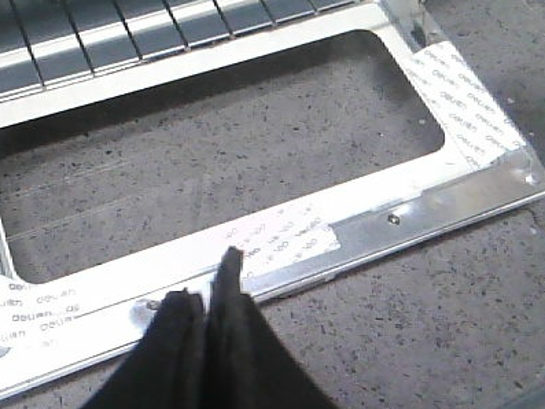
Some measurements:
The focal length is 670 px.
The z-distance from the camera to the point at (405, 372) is 31.8 cm.
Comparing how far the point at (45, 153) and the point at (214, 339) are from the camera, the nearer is the point at (214, 339).
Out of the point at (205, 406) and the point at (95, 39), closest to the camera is the point at (205, 406).
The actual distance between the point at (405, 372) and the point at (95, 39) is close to 22.9 cm.
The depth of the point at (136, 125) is 37.6 cm.
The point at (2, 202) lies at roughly 34.2 cm from the camera.
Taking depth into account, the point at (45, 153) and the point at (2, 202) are 3.7 cm apart.
